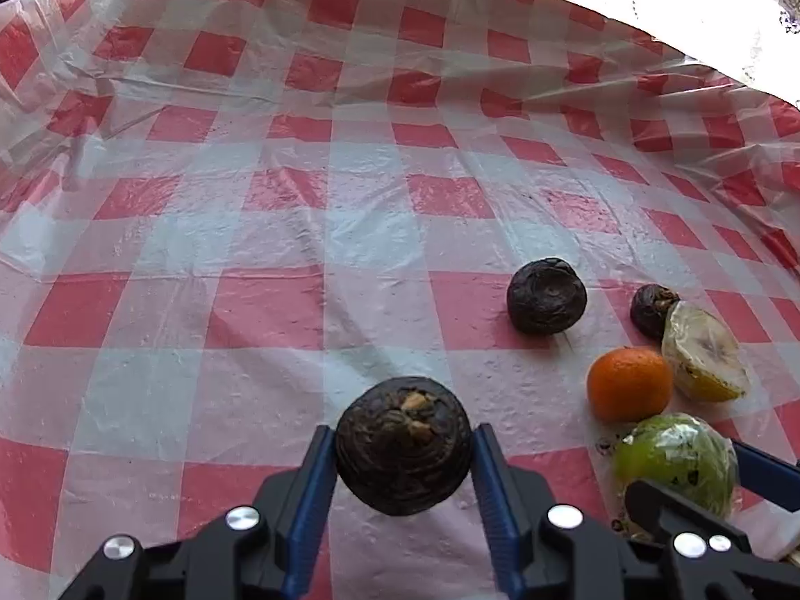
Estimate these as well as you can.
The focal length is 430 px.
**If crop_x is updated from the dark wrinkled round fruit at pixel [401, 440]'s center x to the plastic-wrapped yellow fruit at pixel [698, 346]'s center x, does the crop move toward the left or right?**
right

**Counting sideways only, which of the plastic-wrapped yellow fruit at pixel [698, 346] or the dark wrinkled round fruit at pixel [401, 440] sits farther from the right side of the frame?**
the dark wrinkled round fruit

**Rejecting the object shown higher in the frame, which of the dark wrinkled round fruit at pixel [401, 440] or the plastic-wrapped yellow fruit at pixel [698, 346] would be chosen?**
the dark wrinkled round fruit

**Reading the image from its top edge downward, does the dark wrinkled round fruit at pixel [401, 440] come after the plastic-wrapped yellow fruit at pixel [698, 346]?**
yes

